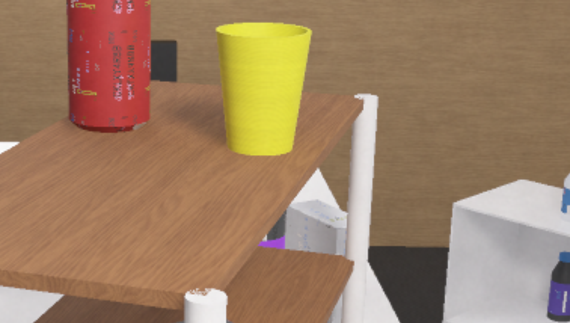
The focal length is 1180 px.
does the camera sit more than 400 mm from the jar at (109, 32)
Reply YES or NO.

YES

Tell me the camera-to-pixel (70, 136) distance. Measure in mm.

909 mm

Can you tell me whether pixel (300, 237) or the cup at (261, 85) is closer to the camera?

the cup at (261, 85)

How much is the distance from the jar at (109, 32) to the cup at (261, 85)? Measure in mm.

133 mm

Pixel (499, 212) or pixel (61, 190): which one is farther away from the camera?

pixel (499, 212)

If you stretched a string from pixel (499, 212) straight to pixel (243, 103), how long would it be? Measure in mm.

1602 mm

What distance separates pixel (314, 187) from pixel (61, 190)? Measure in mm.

1165 mm

